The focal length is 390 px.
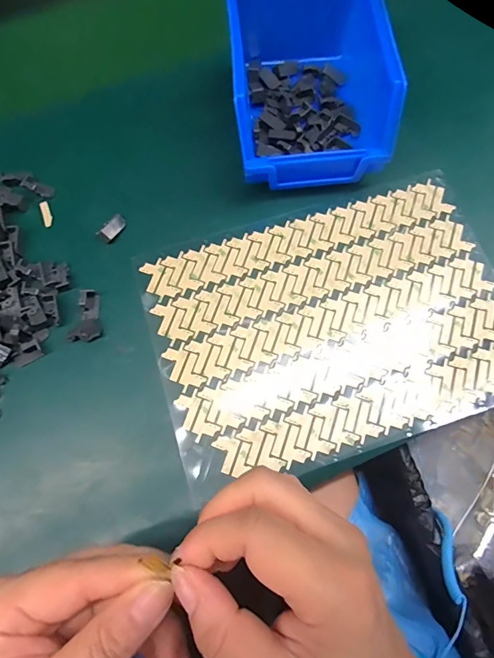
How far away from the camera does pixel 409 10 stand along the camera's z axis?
17.21 inches

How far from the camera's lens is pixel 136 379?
0.907 ft

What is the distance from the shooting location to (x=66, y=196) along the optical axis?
1.036 feet

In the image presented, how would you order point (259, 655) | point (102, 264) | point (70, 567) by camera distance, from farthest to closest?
point (102, 264)
point (70, 567)
point (259, 655)

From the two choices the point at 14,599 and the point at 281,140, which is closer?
the point at 14,599

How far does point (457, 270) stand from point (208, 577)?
253 millimetres

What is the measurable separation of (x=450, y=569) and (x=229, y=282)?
30.8cm

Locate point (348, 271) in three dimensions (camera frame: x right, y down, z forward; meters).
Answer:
(0.075, -0.042, 0.286)

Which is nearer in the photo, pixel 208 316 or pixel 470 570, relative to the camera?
pixel 208 316

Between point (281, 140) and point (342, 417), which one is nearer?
point (342, 417)

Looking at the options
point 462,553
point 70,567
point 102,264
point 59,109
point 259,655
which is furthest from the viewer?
point 462,553

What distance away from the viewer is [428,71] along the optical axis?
18.29 inches

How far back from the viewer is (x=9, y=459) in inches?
10.43

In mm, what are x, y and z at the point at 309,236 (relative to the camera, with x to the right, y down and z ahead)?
(48, -70, 296)

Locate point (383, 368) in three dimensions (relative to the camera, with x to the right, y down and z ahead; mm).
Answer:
(93, 27, 266)

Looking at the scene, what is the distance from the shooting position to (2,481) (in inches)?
10.25

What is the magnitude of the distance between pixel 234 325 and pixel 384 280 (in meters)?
0.114

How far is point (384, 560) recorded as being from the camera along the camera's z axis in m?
0.366

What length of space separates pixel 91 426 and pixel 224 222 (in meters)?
0.177

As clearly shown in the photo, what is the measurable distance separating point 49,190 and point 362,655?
1.143 ft

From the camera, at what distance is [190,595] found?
0.146m

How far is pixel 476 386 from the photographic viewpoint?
253 millimetres

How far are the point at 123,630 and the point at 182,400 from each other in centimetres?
13.5
